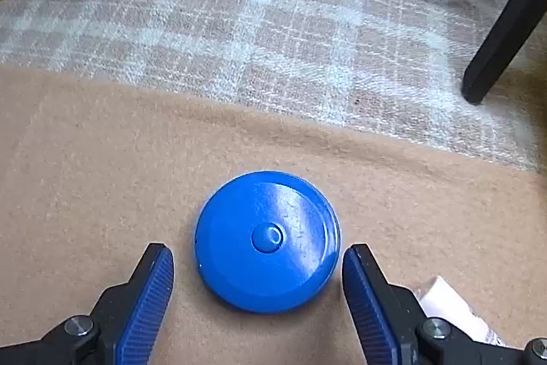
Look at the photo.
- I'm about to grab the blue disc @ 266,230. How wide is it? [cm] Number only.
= 4.9
